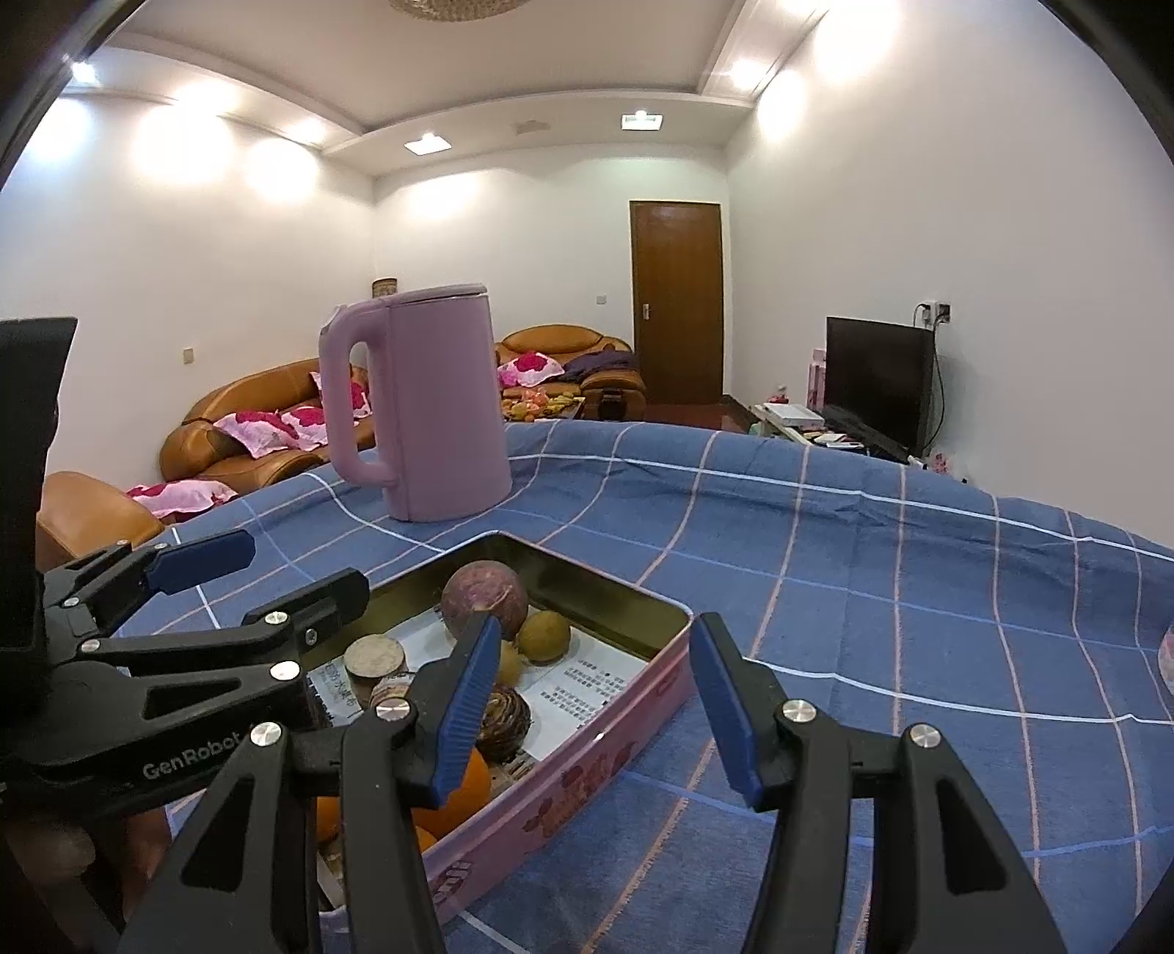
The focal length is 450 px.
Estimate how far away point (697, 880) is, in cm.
11.7
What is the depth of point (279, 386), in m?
2.307
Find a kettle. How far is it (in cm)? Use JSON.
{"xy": [442, 465], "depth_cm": 39.5}
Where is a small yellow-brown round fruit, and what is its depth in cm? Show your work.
Location: (544, 637)
Opposite edges: (529, 658), (561, 615)
Apparent size = √((561 − 529)² + (658 − 615)²) = 54 px
Actual size ≈ 2.9 cm
Depth = focal length × actual size / apparent size = 450 × 2.9 / 54 = 24.2 cm
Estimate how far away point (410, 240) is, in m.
3.689
